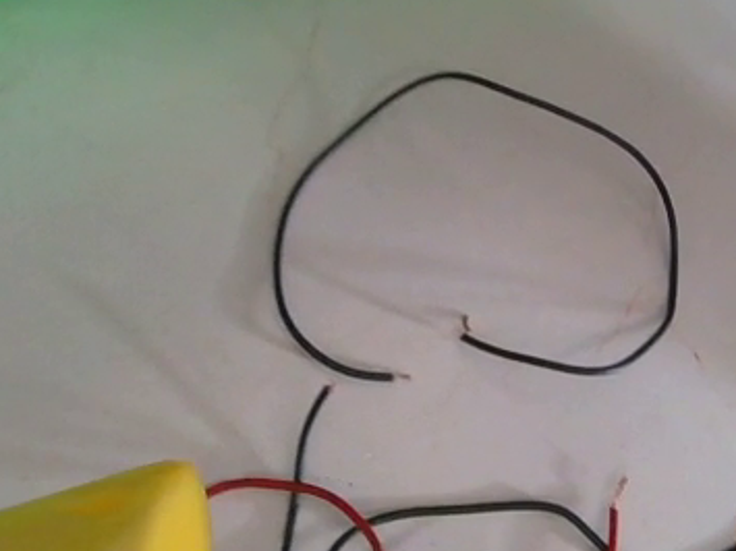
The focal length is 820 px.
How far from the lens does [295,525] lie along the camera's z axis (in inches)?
11.32

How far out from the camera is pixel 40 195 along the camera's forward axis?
1.024 feet

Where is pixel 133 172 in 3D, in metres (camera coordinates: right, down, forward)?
(-0.088, -0.040, 0.320)

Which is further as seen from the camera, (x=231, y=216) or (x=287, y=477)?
(x=231, y=216)

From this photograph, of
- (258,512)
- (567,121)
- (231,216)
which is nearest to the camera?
(258,512)

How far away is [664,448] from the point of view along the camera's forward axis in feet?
1.025

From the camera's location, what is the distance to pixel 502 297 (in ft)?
1.062

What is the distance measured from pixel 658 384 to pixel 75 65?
264 millimetres

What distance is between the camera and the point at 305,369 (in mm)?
305

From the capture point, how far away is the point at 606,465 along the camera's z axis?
30.8cm

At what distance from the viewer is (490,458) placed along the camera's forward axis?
303mm

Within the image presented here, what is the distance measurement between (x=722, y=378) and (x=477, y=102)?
0.155 m

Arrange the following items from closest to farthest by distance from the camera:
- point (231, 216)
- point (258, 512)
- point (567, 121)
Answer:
point (258, 512)
point (231, 216)
point (567, 121)

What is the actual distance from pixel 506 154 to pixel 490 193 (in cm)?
2.1

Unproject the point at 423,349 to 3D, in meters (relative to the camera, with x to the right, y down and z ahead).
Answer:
(0.022, 0.027, 0.313)

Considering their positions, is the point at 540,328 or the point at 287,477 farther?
the point at 540,328

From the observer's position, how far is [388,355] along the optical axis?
31.0 cm

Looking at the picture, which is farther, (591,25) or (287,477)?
(591,25)

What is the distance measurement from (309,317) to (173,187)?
0.073 m

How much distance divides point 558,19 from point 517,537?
9.07 inches

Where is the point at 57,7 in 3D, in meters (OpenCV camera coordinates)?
(-0.126, -0.109, 0.337)

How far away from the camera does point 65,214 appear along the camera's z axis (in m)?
0.311

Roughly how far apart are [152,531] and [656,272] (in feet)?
0.950
